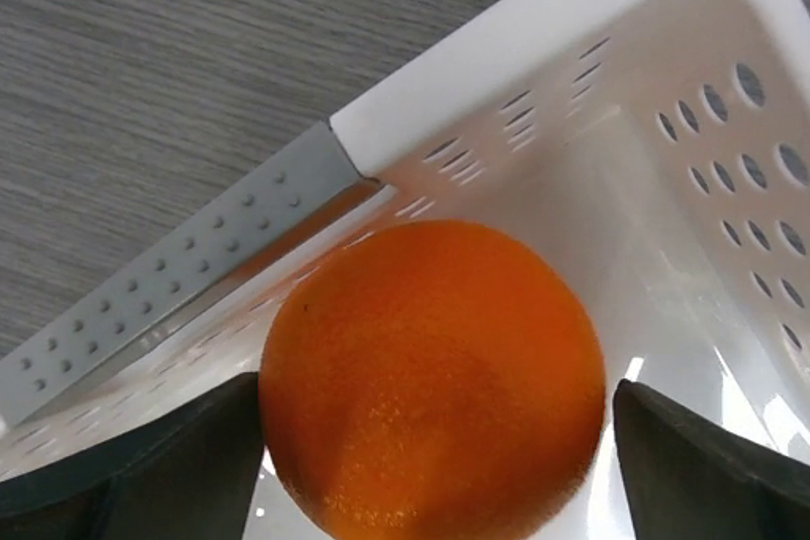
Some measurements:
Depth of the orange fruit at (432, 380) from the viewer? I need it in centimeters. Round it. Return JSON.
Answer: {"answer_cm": 11}
